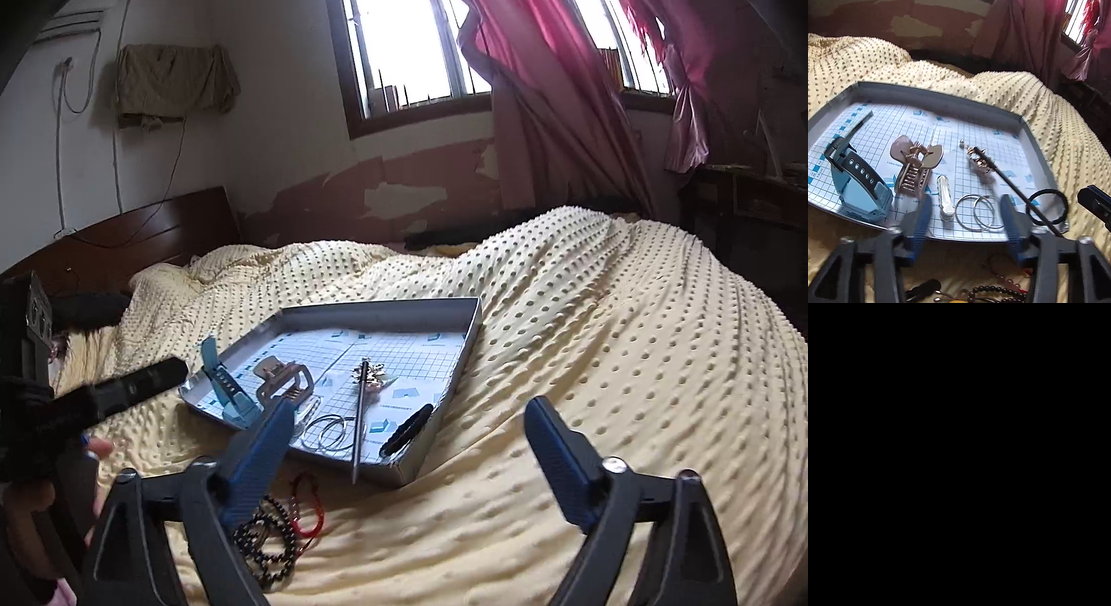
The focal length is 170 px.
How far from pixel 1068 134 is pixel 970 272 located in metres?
0.423

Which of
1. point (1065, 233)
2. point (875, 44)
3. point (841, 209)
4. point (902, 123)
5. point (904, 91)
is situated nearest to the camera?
point (841, 209)

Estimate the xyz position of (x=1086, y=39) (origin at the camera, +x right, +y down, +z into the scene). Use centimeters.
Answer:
(108.3, -99.1, 88.3)

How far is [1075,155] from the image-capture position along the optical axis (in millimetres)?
294

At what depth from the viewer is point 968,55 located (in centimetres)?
103.2

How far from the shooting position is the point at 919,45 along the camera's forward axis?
0.967m

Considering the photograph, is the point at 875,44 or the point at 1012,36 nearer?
the point at 875,44

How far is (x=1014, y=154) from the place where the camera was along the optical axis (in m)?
0.267

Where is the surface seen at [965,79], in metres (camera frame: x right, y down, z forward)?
(0.014, -0.202, 0.440)

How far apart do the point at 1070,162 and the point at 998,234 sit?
22.8 cm

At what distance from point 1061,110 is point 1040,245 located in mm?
613

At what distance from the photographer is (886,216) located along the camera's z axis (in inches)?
5.54

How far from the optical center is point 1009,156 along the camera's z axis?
10.29 inches

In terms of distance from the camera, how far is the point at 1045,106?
383 mm

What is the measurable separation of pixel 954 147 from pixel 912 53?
106.7 cm

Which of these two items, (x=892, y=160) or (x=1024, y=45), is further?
(x=1024, y=45)

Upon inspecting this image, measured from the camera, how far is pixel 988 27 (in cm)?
86.4

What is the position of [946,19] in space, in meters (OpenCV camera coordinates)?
(-0.098, -0.882, 0.854)

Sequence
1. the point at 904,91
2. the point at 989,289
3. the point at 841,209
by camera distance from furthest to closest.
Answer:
the point at 904,91
the point at 841,209
the point at 989,289

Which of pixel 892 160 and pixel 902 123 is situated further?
pixel 902 123

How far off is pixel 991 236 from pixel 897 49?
628 mm

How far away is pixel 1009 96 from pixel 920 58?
3.003 feet

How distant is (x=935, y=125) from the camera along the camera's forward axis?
0.270m
